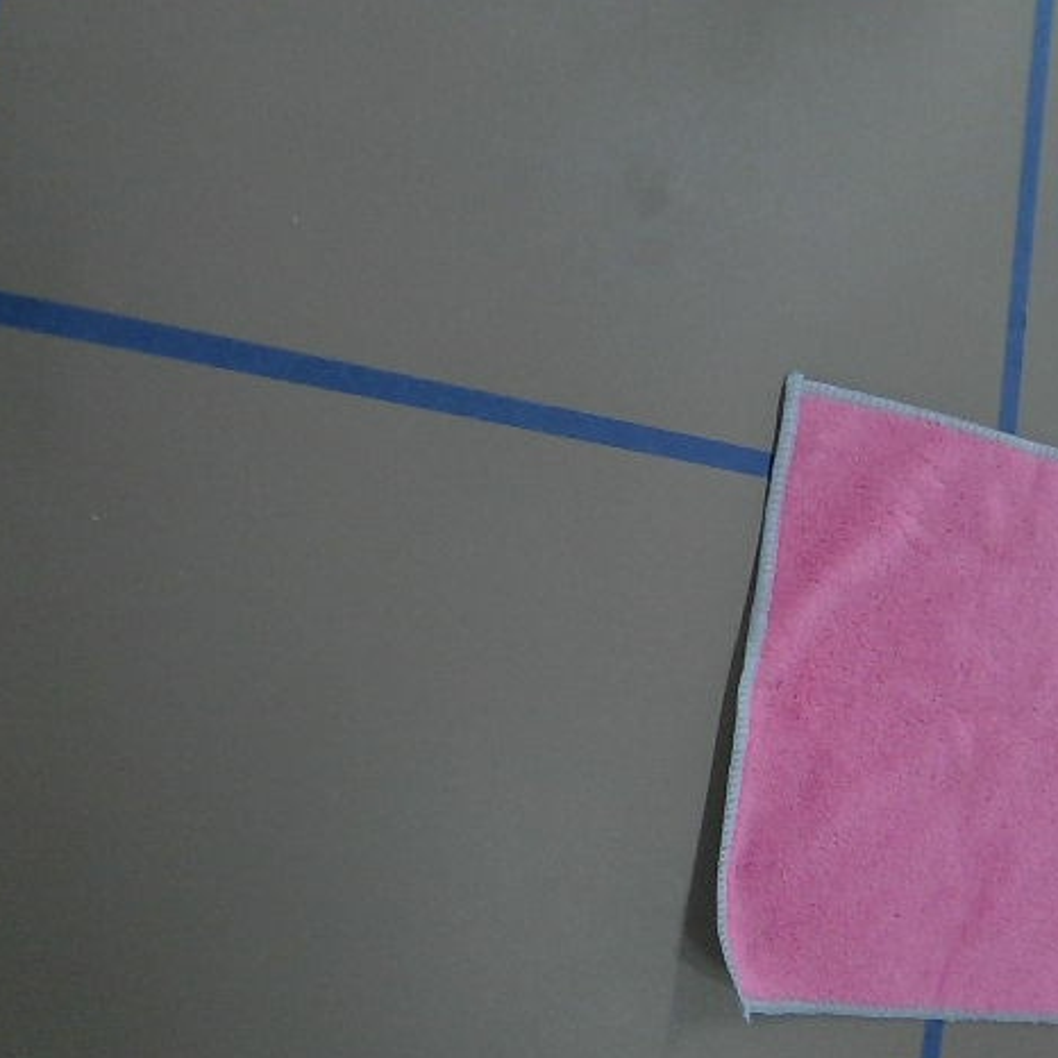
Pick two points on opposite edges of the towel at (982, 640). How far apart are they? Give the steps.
True span ≈ 24.3 cm
Endpoints: (936, 1016), (1008, 437)
Apparent span = √((1008 - 936)² + (1016 - 437)²) = 583 px
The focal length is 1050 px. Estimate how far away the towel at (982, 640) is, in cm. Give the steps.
Depth = focal length · true span / apparent span = 1050 · 24.3 / 583 = 43.8 cm
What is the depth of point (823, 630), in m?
0.41
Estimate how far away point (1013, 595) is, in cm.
44.8
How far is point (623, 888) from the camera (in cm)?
38.3
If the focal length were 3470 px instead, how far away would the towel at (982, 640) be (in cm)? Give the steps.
Depth = focal length · true span / apparent span = 3470 · 24.3 / 583 = 144.6 cm
